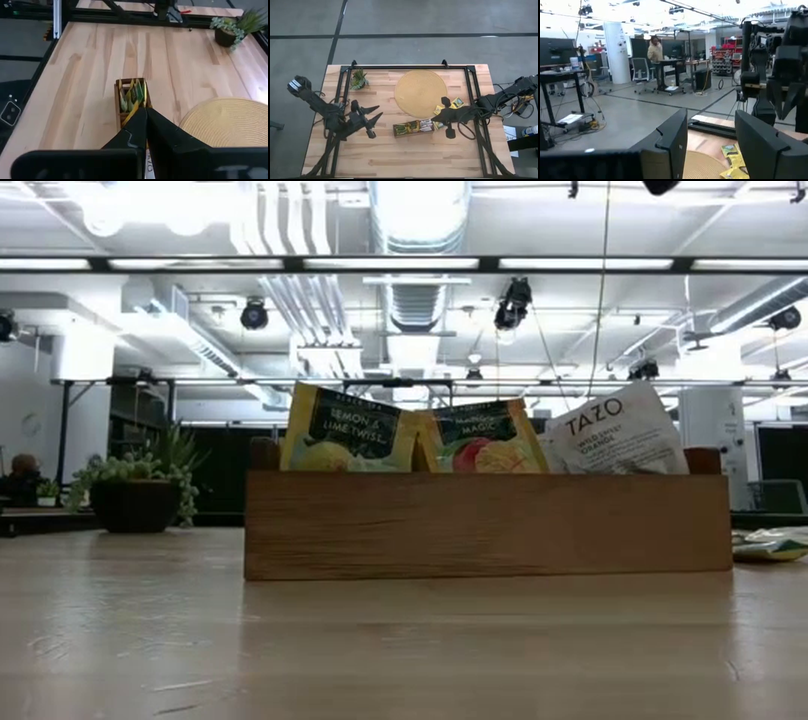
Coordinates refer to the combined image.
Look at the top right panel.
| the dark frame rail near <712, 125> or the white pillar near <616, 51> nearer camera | The dark frame rail. |
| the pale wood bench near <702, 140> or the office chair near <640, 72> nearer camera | The pale wood bench. |
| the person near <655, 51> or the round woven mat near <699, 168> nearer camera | The round woven mat. |
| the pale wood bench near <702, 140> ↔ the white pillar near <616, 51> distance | 603.3 cm. |
